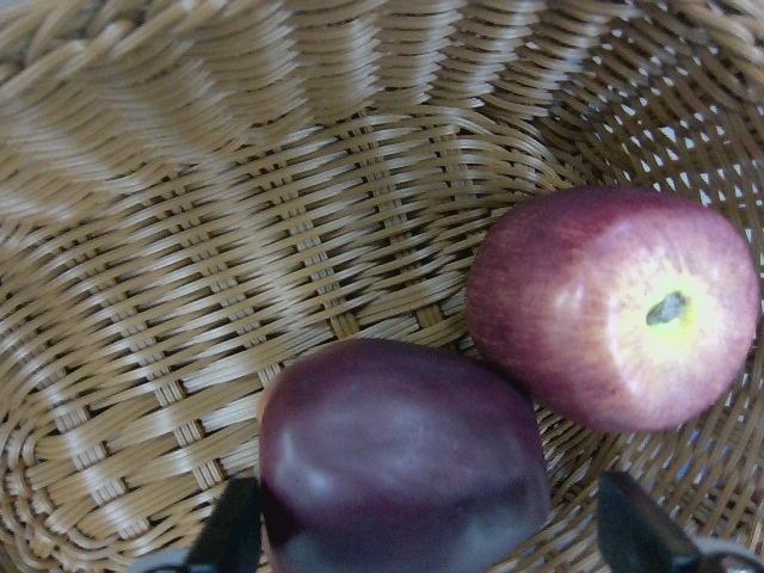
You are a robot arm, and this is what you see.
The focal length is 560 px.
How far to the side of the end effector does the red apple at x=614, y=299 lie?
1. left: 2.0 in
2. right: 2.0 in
2
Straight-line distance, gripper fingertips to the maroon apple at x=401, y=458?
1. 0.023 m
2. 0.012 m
1
